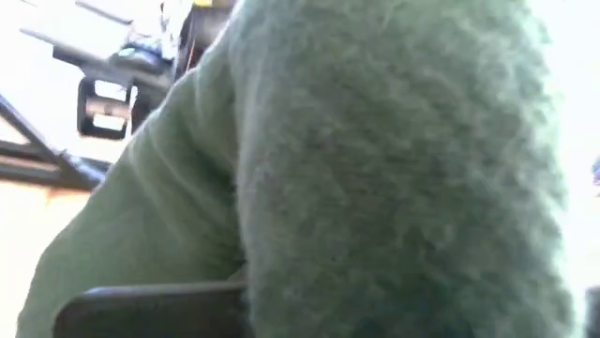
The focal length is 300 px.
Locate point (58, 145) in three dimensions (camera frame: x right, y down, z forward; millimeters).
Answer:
(-371, -38, 454)

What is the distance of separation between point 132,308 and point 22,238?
512 millimetres

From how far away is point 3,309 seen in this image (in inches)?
12.91

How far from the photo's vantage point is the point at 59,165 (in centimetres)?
46.8

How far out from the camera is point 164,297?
0.035 metres

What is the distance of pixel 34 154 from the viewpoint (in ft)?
1.637

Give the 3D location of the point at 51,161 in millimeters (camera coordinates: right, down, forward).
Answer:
(-388, -13, 461)

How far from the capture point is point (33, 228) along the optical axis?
1.364 feet

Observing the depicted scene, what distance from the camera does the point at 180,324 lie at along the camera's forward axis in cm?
3.6

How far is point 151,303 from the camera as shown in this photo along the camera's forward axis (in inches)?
1.37

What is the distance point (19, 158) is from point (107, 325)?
62.1 cm

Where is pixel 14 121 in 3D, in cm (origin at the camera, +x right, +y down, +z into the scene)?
(-39.2, -6.6, 40.7)

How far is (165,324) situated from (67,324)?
0.039ft

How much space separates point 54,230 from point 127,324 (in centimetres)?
52.3

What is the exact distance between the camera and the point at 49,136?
0.438m

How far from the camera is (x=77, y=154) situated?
488mm
